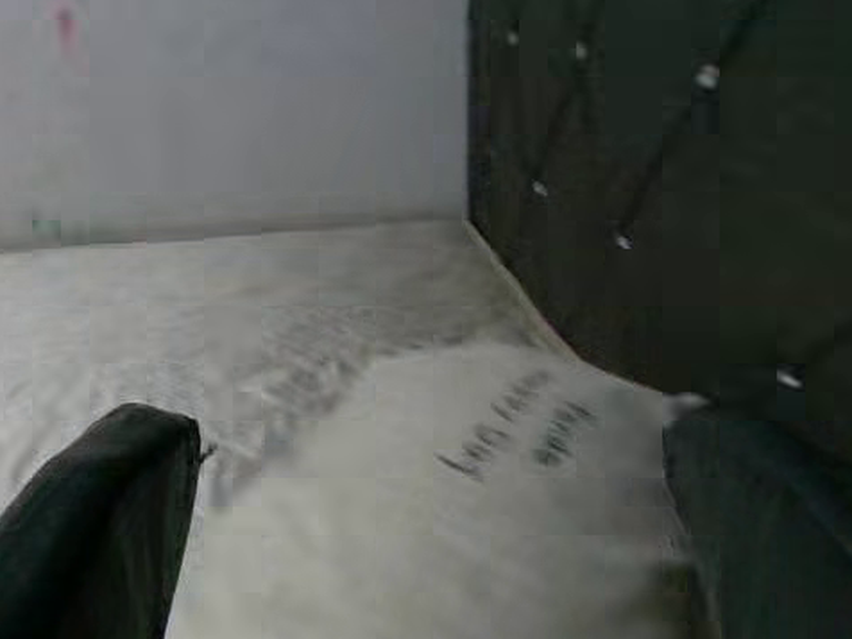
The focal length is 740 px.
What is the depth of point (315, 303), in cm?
107.5
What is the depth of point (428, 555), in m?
0.388
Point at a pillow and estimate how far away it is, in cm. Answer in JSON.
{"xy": [430, 623], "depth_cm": 35.2}
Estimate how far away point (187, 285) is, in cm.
116.6
